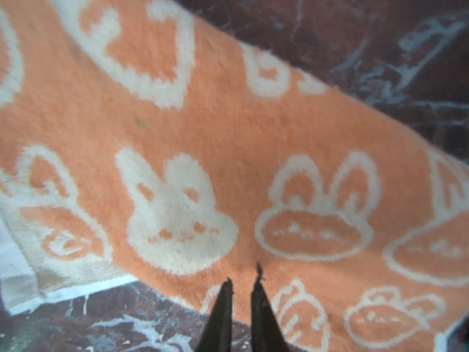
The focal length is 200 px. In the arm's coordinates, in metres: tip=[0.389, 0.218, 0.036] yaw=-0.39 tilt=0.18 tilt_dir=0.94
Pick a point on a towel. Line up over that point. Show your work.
Towel: at (165, 160)
Going straight down, the gripper lands at: (236, 274)
Gap right in the image ≈ -0.029 m
Gap up in the image ≈ 0.058 m
Image right, in the arm's axes = (cos(yaw), sin(yaw)) = (cos(-0.39), sin(-0.39)) = (0.925, -0.380)
Image up, in the arm's axes = (-sin(yaw), cos(yaw)) = (0.380, 0.925)
Move = gap right × image right + gap up × image up = -0.029 × (0.925, -0.380) + 0.058 × (0.380, 0.925) = (-0.005, 0.065) m
Goal = tip + move = (0.389, 0.218) + (-0.005, 0.065) = (0.384, 0.283) m
Distance to move = √((-0.005)² + 0.065²) = 0.065 m
Lined up already (within 0.02 m)? 0.065 ≥ 0.02, so no
